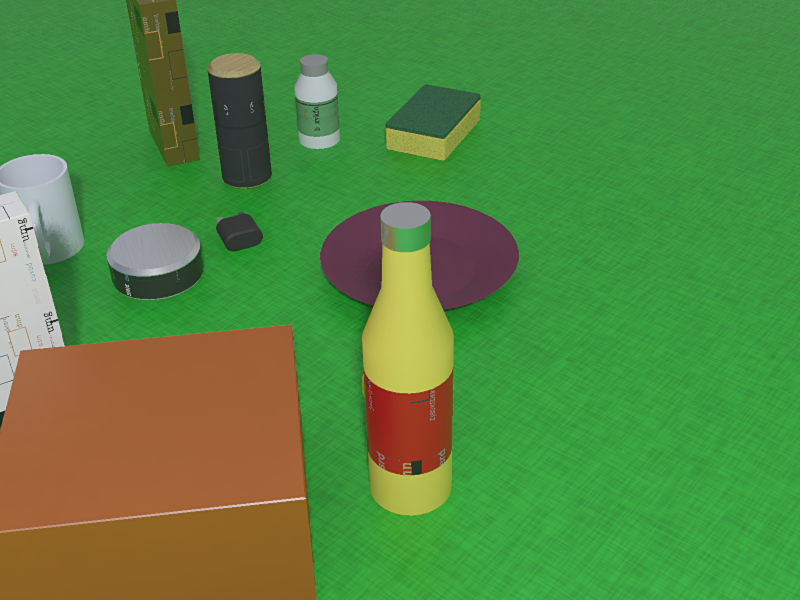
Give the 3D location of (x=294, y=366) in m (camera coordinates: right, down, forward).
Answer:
(-0.073, 0.046, 0.732)

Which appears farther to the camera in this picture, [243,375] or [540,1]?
[540,1]

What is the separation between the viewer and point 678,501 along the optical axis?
75.5 centimetres

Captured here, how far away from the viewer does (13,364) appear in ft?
2.589

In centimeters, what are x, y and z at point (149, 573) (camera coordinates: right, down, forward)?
(-15.5, 16.9, 65.3)

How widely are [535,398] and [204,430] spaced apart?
0.287 m

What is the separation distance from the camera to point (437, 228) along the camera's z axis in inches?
40.79

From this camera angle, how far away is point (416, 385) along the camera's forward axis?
0.678m

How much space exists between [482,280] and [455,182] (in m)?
0.195

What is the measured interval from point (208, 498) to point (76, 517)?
0.077 metres

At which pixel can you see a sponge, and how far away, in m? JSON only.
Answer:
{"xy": [433, 122], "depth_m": 1.163}

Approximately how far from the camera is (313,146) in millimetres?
1189

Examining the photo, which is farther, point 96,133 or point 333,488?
point 96,133

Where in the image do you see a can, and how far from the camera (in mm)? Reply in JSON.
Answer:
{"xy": [240, 120], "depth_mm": 1068}

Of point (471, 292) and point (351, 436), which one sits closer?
point (351, 436)

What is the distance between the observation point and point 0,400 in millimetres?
799

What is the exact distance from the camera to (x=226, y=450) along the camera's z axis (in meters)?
0.666

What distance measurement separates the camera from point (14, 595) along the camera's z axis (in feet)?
2.130

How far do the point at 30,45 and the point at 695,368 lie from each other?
40.39 inches
